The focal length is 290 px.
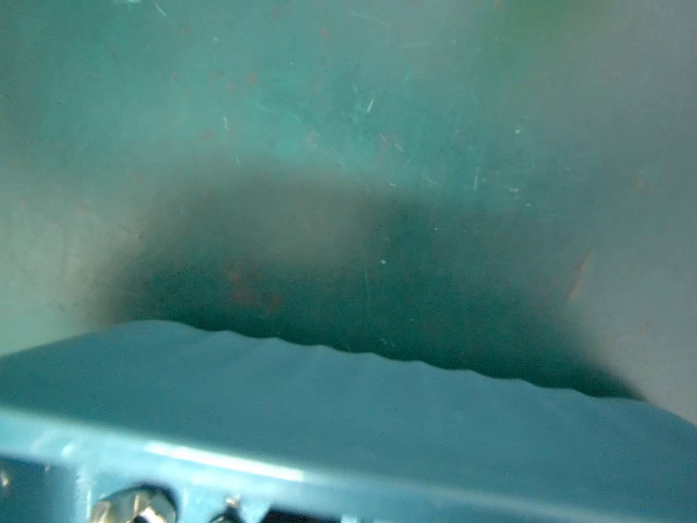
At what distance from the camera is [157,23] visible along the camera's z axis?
104 millimetres

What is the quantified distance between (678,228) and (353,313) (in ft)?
0.374

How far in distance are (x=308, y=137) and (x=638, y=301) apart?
0.416ft

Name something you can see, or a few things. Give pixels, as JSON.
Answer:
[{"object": "box wall", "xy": [350, 408]}, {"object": "blurred wing nut", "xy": [133, 507]}]

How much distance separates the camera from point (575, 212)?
0.313 feet

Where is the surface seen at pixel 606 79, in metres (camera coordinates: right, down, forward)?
(0.084, -0.055, 0.092)

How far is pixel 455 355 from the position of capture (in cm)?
10.3

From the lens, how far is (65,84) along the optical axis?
10.9 cm

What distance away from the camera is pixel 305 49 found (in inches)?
3.91

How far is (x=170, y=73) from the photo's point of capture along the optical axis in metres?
0.105

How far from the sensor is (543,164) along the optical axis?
95 millimetres

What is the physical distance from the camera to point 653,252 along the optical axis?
95 mm

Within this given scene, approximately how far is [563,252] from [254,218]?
0.109m

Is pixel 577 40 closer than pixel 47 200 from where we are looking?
Yes

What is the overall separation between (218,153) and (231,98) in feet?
0.059

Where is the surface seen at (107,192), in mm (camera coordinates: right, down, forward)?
(-89, -24, 112)
